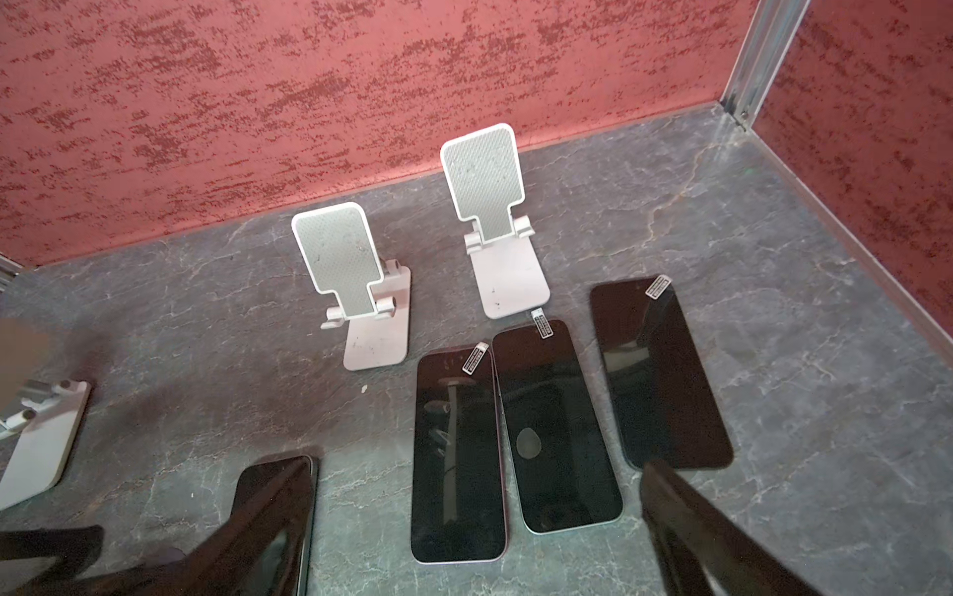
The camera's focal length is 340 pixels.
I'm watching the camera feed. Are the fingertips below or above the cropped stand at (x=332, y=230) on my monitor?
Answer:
Below.
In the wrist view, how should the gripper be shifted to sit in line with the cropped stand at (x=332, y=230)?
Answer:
Left: 11.9 centimeters, up: 0.5 centimeters.
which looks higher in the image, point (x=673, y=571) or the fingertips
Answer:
The fingertips.
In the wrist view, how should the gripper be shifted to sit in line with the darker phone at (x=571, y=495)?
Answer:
Right: 7.0 centimeters, down: 13.8 centimeters.
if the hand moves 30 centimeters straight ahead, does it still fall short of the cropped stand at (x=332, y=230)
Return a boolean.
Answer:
False
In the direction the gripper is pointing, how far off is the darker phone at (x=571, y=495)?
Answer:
Around 9.0 centimeters.
